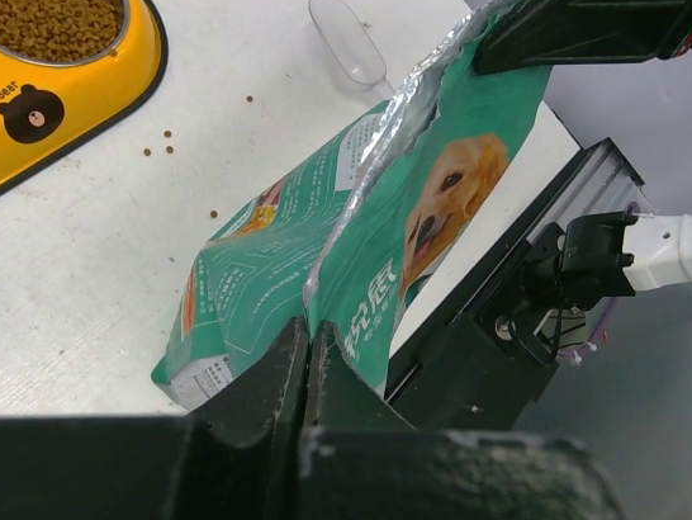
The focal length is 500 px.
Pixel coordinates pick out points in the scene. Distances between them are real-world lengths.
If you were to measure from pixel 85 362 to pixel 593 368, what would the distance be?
596mm

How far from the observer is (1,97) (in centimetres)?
40.2

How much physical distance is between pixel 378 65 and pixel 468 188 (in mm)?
391

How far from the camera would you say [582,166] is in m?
0.74

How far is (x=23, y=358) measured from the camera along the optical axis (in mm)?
396

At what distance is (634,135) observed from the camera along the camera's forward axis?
0.74 m

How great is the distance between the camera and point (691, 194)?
743 millimetres

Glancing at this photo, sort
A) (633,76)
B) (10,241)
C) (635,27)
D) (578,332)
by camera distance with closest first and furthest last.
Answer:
(635,27) < (10,241) < (578,332) < (633,76)

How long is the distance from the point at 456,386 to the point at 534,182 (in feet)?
1.03

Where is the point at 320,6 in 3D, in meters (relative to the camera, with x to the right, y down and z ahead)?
(-0.030, -0.287, 0.569)

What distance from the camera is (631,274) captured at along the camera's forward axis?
489 mm

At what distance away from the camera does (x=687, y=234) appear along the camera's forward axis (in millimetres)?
461

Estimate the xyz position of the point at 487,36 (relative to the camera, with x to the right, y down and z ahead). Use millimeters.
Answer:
(53, -84, 191)

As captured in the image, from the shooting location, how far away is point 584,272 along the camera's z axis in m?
0.52

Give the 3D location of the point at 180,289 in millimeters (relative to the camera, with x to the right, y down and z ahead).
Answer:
(-155, 28, 463)

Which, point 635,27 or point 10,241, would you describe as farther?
point 10,241

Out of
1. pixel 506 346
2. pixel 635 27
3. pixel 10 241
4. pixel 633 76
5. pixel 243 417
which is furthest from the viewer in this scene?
pixel 633 76

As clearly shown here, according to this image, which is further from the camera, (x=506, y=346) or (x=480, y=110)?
(x=506, y=346)

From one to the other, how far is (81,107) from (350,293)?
390 millimetres

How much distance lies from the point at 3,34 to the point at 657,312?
2.816ft

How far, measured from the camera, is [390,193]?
174 mm

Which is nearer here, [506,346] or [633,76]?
[506,346]

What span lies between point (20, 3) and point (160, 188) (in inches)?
7.96
